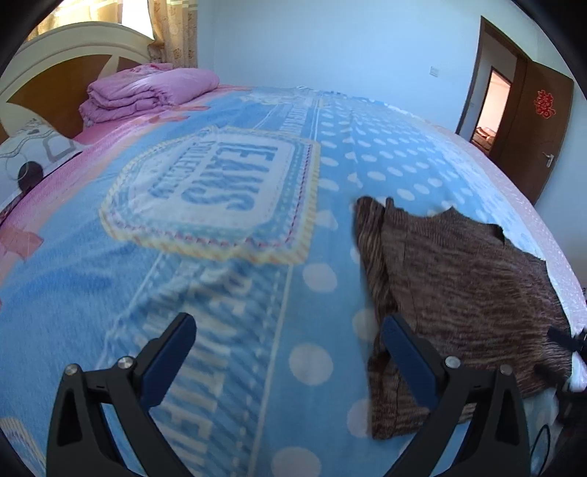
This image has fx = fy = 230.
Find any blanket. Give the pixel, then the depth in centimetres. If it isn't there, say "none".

x=227, y=287, 16.8 cm

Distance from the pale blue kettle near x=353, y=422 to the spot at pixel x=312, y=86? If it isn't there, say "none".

none

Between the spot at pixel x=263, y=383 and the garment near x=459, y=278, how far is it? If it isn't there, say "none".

22.3 cm

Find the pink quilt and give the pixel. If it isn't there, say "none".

x=147, y=91

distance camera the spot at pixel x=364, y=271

19.3 cm

